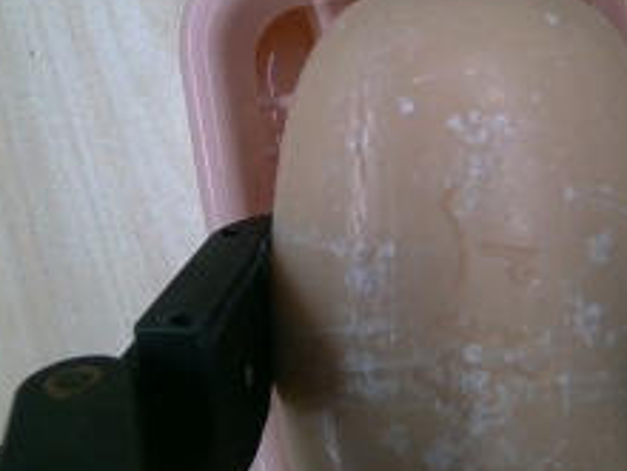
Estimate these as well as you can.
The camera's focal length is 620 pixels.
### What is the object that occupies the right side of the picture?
It appears to be a rounded bar of soap.

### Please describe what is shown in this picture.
A black gripper finger is positioned against a worn, tan bar of soap that is above a pink dish on a light wood-grain surface.

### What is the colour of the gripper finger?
Black.

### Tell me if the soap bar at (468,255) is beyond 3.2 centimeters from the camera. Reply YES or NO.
YES.

